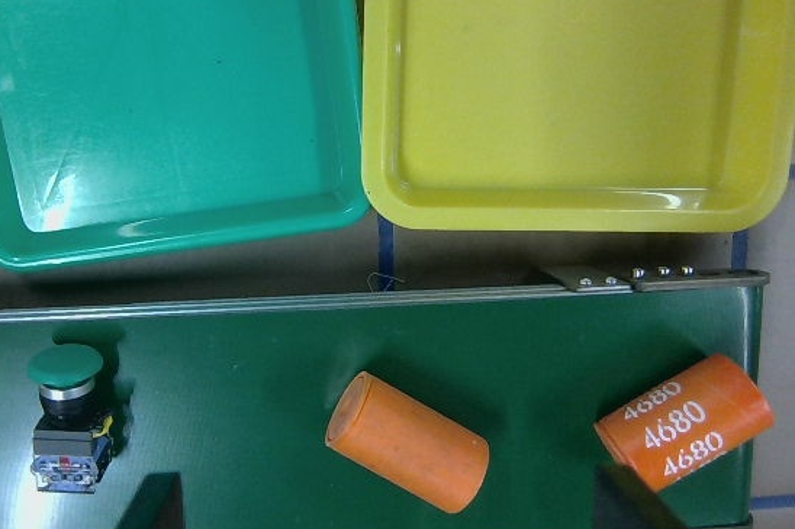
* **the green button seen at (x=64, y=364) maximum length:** 38 millimeters
